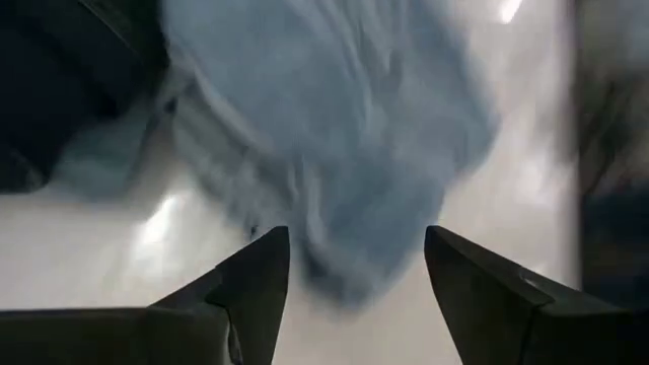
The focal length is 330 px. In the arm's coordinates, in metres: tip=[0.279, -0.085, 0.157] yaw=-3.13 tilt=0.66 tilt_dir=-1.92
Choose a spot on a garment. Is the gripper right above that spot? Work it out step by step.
Garment: pixel (335, 183)
Spot straight below the gripper: (289, 261)
Offset right in the image ≈ 0.033 m
Offset up in the image ≈ 0.062 m
Image right, in the arm's axes = (cos(yaw), sin(yaw)) = (cos(-3.13), sin(-3.13)) = (-1.000, -0.012)
Image up, in the arm's axes = (-sin(yaw), cos(yaw)) = (0.012, -1.000)
Move = offset right * image right + offset up * image up = 0.033 * (-1.000, -0.012) + 0.062 * (0.012, -1.000) = (-0.032, -0.062) m
Target = tip + move = (0.279, -0.085) + (-0.032, -0.062) = (0.247, -0.147) m
Length of the move = sqrt((-0.032)^2 + (-0.062)^2) = 0.070 m
Lined up (within 0.02 m)? 0.070 >= 0.02, so no
